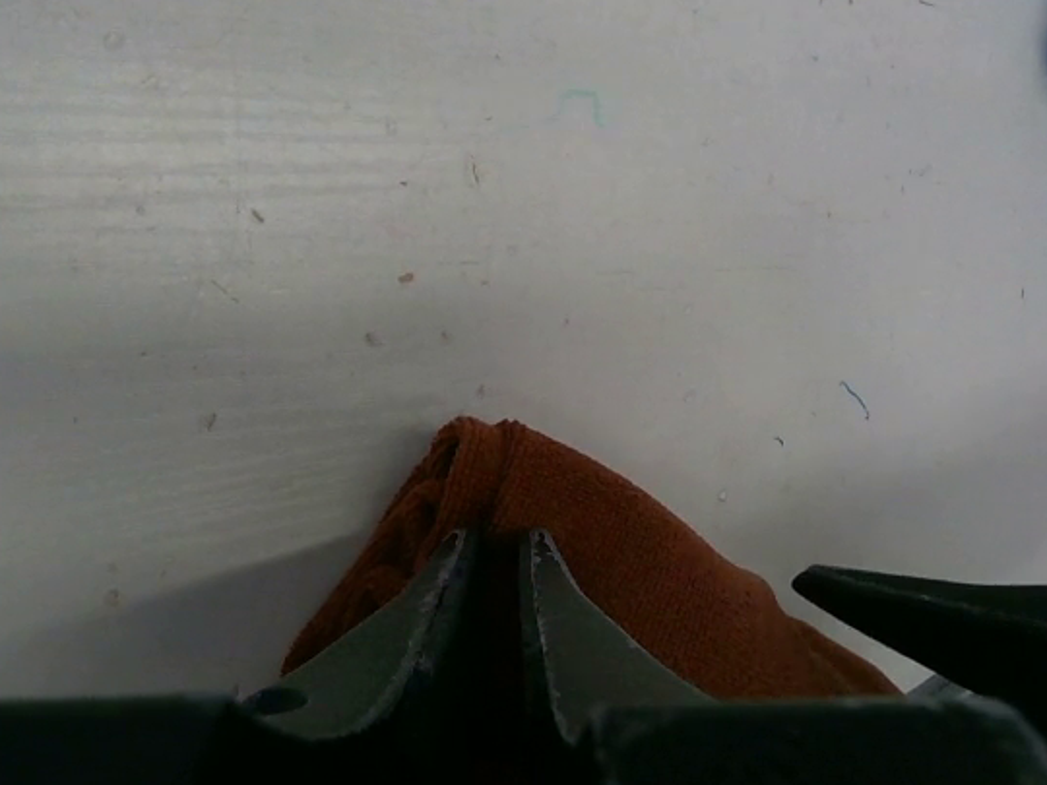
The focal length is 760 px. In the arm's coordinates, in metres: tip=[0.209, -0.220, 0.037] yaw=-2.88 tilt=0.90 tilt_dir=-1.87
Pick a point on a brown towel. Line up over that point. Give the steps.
Brown towel: pixel (708, 617)
Going straight down, the gripper lands at: (500, 539)
Gap right in the image ≈ 0.041 m
Gap up in the image ≈ -0.018 m
Image right, in the arm's axes = (cos(yaw), sin(yaw)) = (cos(-2.88), sin(-2.88)) = (-0.966, -0.259)
Image up, in the arm's axes = (-sin(yaw), cos(yaw)) = (0.259, -0.966)
Move = gap right · image right + gap up · image up = 0.041 · (-0.966, -0.259) + (-0.018) · (0.259, -0.966) = (-0.044, 0.007) m
New position = tip + move = (0.209, -0.220) + (-0.044, 0.007) = (0.165, -0.213) m
Distance to move = √((-0.044)² + 0.007²) = 0.045 m
Lined up before moving (within 0.02 m)? 0.045 ≥ 0.02, so no
